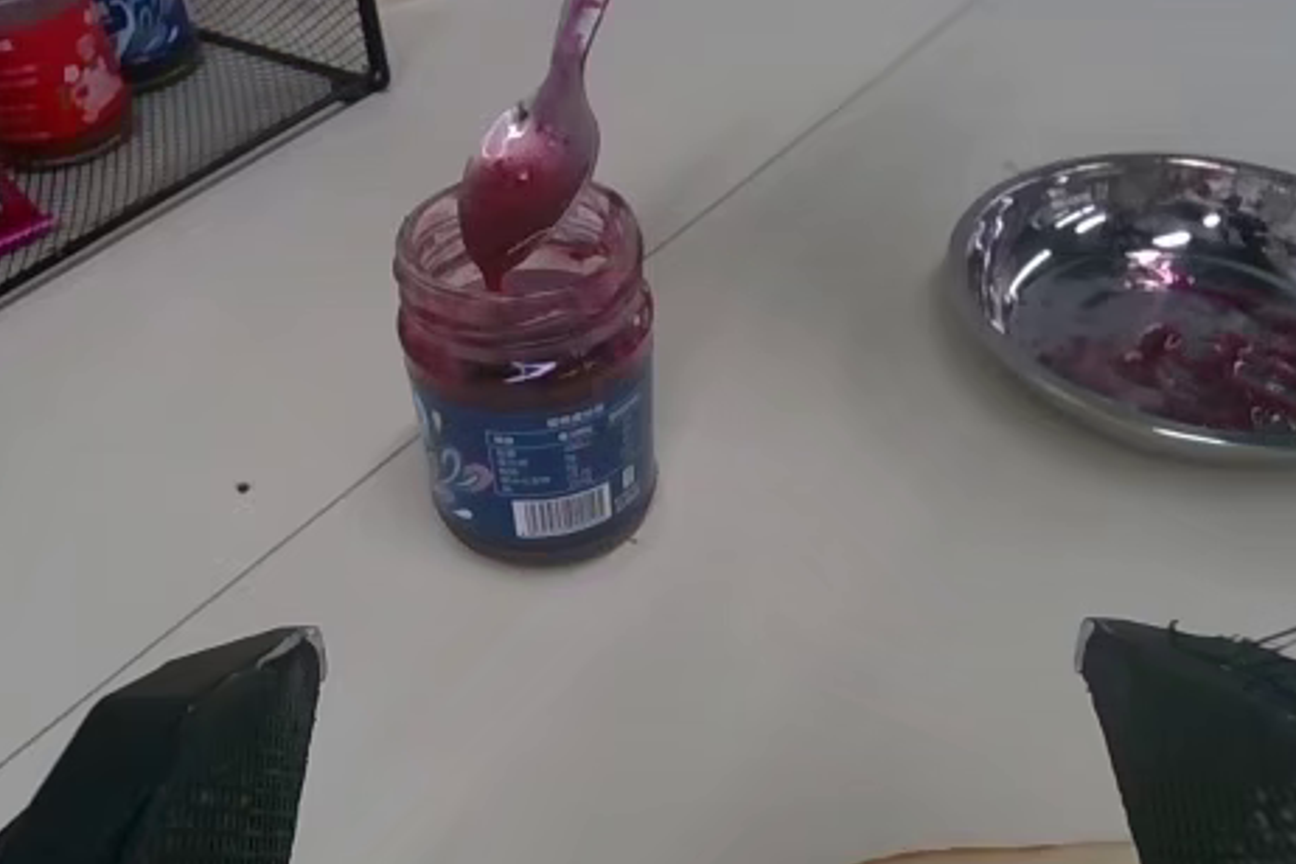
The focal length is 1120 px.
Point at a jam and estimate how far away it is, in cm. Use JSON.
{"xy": [531, 374], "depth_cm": 23.2}
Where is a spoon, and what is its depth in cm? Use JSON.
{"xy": [531, 166], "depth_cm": 22.0}
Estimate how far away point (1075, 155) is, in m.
0.40
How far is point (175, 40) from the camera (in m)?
0.46
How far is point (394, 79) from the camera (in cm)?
46.5
